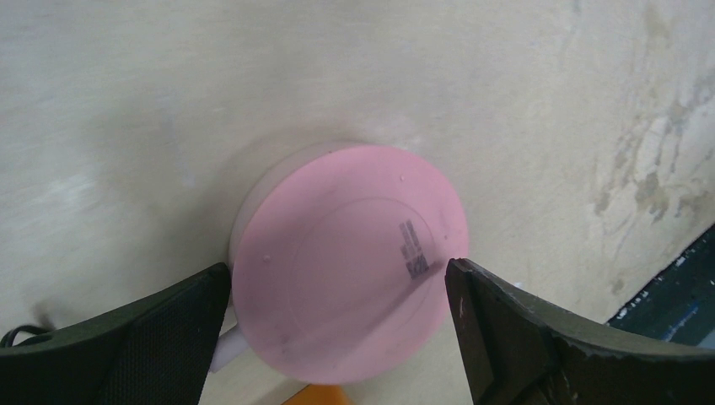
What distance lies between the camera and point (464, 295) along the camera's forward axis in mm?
132

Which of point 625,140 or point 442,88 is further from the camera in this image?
point 625,140

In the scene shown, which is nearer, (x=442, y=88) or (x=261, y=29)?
(x=261, y=29)

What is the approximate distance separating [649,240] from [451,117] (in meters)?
0.21

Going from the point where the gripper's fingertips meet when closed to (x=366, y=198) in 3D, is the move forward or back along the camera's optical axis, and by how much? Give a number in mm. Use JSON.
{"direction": "back", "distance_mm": 19}

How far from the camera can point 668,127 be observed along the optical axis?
239 millimetres

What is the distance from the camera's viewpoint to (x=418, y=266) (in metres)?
0.14

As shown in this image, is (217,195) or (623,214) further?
(623,214)

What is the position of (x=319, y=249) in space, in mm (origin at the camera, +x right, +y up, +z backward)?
(-15, -15, -127)

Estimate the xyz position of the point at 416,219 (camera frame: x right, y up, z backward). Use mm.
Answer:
(20, -5, -139)

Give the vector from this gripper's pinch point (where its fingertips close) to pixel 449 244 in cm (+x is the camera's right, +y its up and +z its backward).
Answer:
(4.4, 0.8, -0.2)

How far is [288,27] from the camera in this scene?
0.436 ft

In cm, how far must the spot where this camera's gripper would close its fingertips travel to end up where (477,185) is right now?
8.6

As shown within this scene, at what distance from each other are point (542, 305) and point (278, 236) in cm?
8.2

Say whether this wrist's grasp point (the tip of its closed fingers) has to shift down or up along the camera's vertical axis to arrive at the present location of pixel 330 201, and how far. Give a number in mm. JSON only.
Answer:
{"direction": "up", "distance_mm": 26}

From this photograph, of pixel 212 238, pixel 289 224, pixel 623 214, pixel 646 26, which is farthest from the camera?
pixel 623 214

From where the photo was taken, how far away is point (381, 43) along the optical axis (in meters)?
0.15

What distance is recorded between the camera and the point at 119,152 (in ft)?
0.40

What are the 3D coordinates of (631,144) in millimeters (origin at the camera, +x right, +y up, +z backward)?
(171, 39, -229)

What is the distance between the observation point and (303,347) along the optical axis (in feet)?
0.44

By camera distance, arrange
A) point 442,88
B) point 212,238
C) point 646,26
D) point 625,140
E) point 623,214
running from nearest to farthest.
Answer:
1. point 212,238
2. point 442,88
3. point 646,26
4. point 625,140
5. point 623,214

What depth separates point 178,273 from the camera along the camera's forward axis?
142 millimetres

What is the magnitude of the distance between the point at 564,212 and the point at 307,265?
17.3cm

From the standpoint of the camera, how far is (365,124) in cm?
15.5

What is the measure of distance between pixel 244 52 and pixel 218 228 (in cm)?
6.7

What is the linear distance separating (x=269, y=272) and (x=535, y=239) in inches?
6.55

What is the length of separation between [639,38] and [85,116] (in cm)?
27.3
